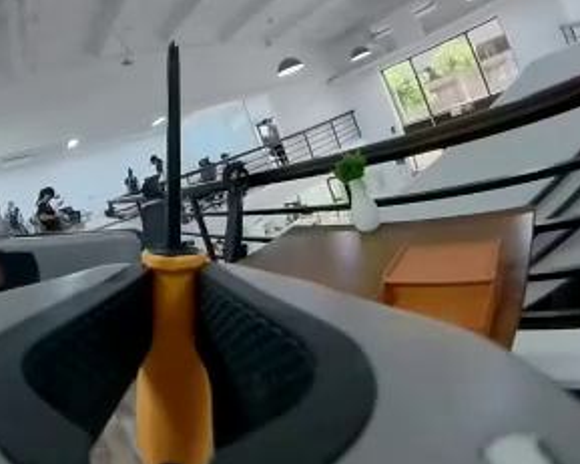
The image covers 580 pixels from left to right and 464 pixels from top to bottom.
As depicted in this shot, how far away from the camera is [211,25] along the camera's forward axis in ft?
16.349

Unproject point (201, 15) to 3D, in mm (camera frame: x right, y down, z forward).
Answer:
(-1405, -3890, 4423)

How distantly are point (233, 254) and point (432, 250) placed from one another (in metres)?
1.057

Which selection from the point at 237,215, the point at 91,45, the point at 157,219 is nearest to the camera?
the point at 237,215

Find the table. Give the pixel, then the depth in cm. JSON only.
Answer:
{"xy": [340, 262], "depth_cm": 113.1}

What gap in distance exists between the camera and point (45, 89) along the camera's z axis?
143.06 inches

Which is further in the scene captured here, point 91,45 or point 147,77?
point 147,77

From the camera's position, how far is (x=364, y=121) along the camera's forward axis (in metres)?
7.339

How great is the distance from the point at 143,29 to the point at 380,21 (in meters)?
5.554

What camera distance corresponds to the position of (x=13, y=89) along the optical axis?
3.249 metres

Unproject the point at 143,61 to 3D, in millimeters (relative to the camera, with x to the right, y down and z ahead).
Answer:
(-2660, -3144, 4625)

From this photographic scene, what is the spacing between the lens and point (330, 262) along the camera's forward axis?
3.793 feet

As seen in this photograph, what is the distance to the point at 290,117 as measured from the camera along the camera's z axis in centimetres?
656.9

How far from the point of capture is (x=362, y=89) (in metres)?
7.327

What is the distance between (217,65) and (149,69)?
1.507m

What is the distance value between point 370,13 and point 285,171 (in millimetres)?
7093

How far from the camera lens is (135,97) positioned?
4743mm

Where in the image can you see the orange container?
[452,282]

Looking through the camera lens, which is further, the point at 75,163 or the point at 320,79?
the point at 320,79

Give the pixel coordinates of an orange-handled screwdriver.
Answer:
[171, 378]
